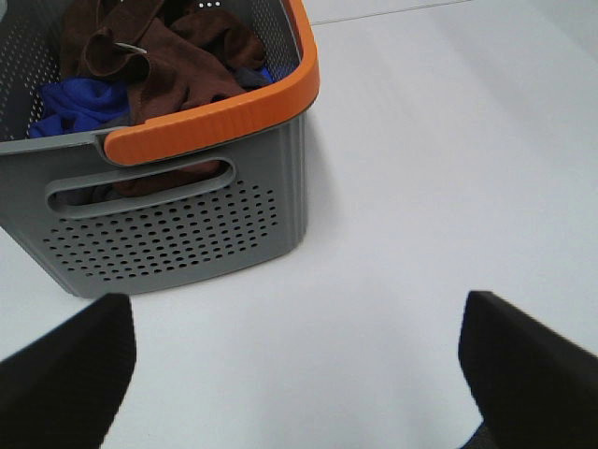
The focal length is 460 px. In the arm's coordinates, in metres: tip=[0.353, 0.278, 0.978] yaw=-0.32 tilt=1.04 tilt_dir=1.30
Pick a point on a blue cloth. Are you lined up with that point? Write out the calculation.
Blue cloth: pixel (79, 103)
Where the gripper would land, going straight down: below the image
Offset right in the image ≈ -0.222 m
Offset up in the image ≈ 0.311 m
Image right, in the arm's axes = (cos(yaw), sin(yaw)) = (cos(-0.32), sin(-0.32)) = (0.949, -0.315)
Image up, in the arm's axes = (-sin(yaw), cos(yaw)) = (0.315, 0.949)
Move = offset right × image right + offset up × image up = -0.222 × (0.949, -0.315) + 0.311 × (0.315, 0.949) = (-0.113, 0.365) m
Target = tip + move = (0.353, 0.278) + (-0.113, 0.365) = (0.240, 0.643) m
Distance to move = √((-0.113)² + 0.365²) = 0.382 m
Lined up (within 0.02 m)? 0.382 ≥ 0.02, so no
